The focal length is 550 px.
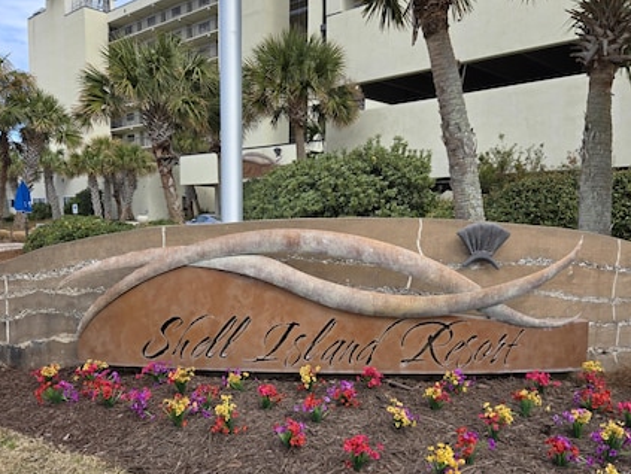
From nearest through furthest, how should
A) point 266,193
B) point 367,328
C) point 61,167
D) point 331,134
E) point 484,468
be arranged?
point 484,468, point 367,328, point 266,193, point 331,134, point 61,167

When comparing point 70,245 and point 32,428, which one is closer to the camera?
point 32,428

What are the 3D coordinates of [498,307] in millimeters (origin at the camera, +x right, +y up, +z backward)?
(1502, -584, -4448)

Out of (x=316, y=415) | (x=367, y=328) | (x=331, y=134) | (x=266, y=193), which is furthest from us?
(x=331, y=134)

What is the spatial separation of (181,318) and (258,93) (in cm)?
1458

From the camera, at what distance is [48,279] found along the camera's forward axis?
203 inches

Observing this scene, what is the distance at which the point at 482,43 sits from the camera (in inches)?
683

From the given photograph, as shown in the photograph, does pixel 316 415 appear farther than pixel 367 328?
No

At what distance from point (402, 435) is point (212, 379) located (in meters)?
1.79

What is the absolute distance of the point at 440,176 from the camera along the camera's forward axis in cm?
1768

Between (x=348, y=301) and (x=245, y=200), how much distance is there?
20.5 feet

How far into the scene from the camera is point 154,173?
39.7m

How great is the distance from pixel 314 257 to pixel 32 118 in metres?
27.6

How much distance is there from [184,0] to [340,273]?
151 ft

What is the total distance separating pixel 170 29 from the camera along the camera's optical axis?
151 feet

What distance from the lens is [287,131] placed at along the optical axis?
93.8ft

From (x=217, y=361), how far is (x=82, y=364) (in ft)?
4.24

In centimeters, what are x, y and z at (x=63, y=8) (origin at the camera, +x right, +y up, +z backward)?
(-2327, 2099, -5322)

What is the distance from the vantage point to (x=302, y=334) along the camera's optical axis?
4442mm

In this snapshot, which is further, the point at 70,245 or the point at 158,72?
the point at 158,72

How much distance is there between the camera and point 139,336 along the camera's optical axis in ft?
15.2

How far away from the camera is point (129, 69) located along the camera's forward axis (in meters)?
16.1

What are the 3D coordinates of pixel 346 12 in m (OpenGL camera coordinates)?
(1.17, 8.22, -21.06)
